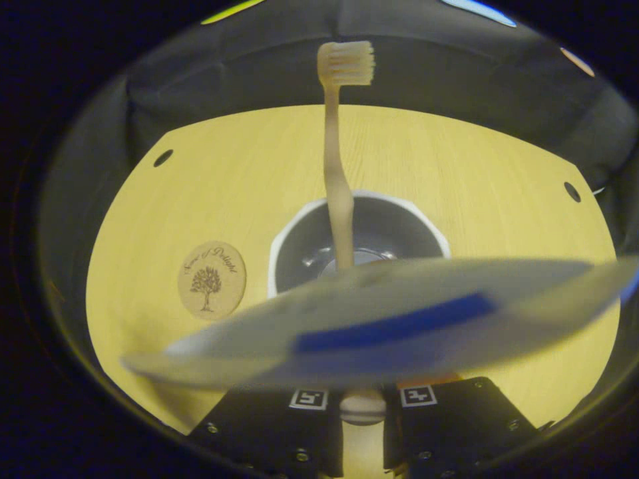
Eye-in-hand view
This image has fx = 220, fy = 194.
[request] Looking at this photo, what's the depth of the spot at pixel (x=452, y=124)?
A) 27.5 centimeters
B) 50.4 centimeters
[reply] A) 27.5 centimeters
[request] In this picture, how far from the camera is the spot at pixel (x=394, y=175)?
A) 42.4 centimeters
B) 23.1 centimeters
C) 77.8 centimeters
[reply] B) 23.1 centimeters
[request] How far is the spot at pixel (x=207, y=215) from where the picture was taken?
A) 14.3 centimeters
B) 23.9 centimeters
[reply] B) 23.9 centimeters
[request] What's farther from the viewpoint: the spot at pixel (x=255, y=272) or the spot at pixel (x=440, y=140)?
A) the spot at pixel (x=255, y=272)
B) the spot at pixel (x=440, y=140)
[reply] B) the spot at pixel (x=440, y=140)
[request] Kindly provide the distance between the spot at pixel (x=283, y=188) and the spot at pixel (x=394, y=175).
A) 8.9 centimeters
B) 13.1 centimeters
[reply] B) 13.1 centimeters
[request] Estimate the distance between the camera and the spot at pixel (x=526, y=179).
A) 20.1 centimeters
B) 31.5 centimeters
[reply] A) 20.1 centimeters
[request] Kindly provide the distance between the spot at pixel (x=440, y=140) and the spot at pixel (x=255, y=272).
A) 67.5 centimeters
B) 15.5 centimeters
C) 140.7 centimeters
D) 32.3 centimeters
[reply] D) 32.3 centimeters
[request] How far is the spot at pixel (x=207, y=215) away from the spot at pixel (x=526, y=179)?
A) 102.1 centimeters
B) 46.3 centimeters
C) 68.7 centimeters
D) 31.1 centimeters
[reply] B) 46.3 centimeters
